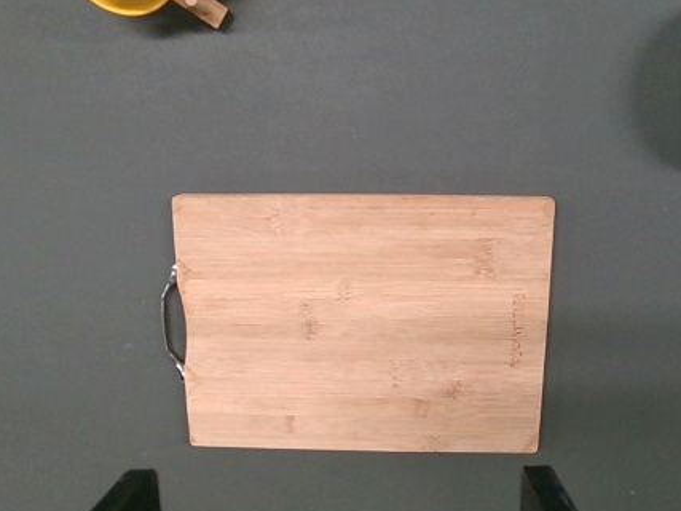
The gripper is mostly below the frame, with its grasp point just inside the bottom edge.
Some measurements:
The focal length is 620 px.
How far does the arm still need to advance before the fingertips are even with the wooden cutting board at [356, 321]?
approx. 39.3 cm
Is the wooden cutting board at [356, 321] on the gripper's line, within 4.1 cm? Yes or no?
yes
